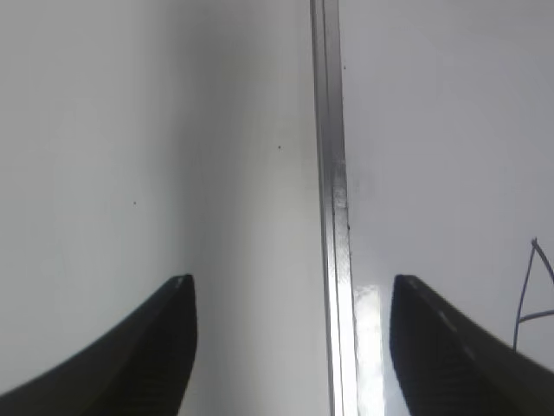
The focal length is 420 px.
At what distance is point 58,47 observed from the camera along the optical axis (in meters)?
0.316

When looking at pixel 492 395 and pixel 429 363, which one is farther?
pixel 429 363

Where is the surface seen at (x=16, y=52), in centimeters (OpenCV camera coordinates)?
(-19.3, -10.5, 31.8)

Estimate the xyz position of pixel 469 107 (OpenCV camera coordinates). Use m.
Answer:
(0.134, -0.060, 0.298)

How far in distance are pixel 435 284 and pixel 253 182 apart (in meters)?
0.148

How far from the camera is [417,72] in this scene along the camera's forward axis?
0.300 m

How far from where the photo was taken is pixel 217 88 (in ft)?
1.018

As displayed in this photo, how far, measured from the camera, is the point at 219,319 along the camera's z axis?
31.1 centimetres

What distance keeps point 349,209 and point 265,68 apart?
118 millimetres

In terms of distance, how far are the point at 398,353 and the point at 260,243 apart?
0.203m

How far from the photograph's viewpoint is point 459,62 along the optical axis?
29.8 centimetres

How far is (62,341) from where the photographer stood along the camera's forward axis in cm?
31.7

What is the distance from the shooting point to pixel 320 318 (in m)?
0.307

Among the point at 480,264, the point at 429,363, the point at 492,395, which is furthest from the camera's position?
the point at 480,264

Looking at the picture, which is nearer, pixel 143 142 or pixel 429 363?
pixel 429 363

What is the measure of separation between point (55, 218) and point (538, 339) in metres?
0.354

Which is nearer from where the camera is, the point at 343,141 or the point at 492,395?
the point at 492,395

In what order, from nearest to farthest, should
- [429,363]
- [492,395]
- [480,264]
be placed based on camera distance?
[492,395] → [429,363] → [480,264]

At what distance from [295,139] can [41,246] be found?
0.204 metres

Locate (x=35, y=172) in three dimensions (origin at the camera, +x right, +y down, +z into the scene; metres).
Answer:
(-0.178, -0.016, 0.318)

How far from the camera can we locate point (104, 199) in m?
0.315

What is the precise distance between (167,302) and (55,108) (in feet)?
0.890

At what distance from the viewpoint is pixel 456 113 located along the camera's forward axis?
0.298 metres
